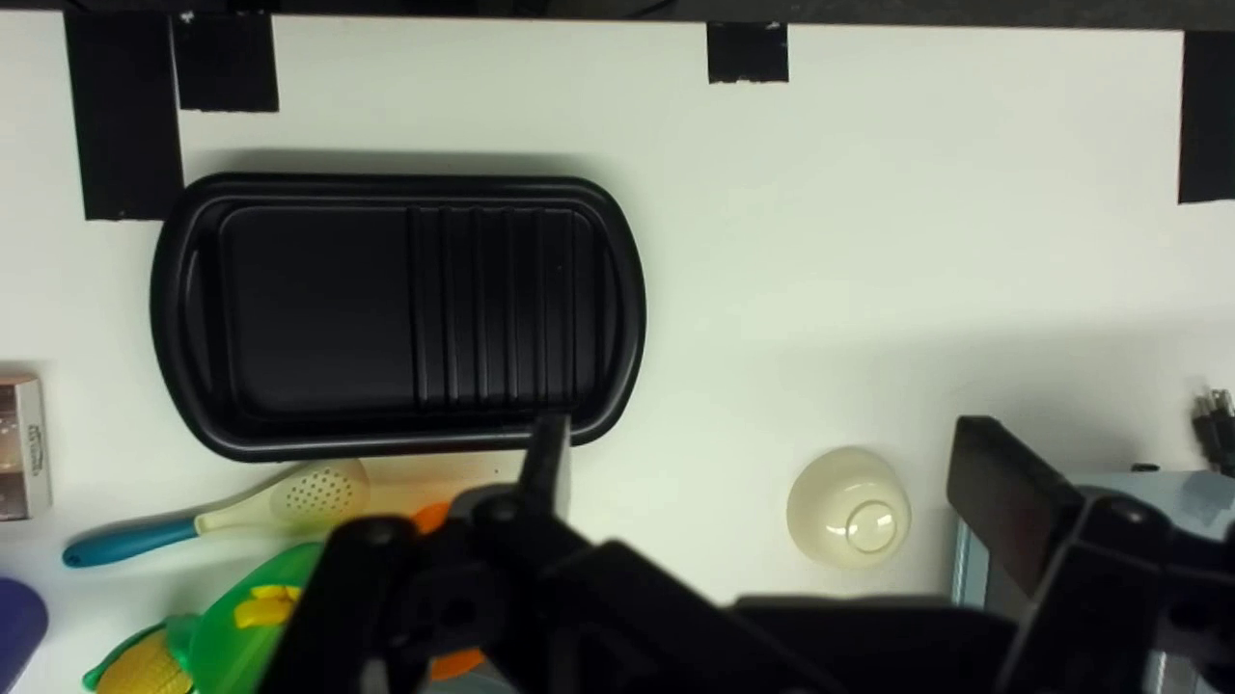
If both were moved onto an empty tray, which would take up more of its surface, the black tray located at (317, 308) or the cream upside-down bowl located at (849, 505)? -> the black tray
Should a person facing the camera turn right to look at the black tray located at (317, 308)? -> yes
